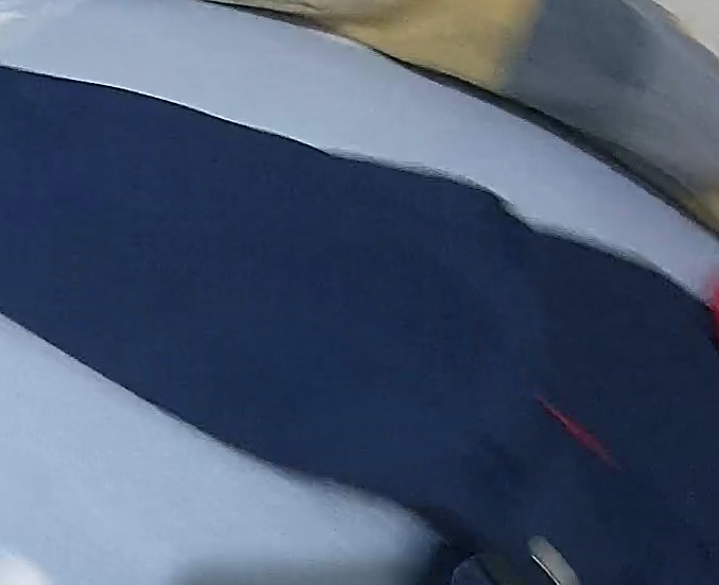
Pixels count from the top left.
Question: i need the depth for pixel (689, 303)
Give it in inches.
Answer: approximately 16.8in

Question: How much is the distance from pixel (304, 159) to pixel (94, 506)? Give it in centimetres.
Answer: approximately 23.6cm

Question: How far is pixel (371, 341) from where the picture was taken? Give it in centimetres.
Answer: approximately 28.1cm

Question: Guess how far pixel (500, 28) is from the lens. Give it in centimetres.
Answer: approximately 46.5cm

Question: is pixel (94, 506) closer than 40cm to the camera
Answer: yes

